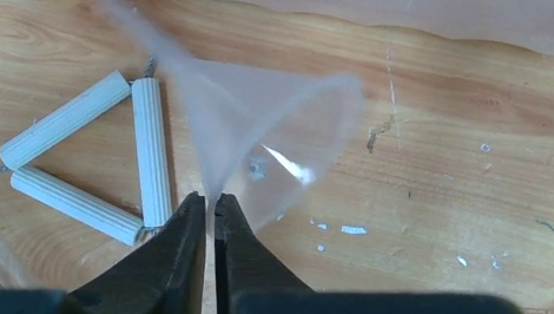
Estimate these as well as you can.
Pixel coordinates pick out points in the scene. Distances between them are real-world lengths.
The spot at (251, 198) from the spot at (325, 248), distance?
They're about 1.3 in apart.
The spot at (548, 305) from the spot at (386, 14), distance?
They're about 4.4 in apart.
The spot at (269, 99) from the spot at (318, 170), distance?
They're about 1.2 in apart.
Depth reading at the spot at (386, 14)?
6.7 in or so.
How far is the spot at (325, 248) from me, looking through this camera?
Depth: 7.3 in.
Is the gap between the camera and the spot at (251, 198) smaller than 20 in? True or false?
True
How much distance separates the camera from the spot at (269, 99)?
Somewhere near 7.4 in.
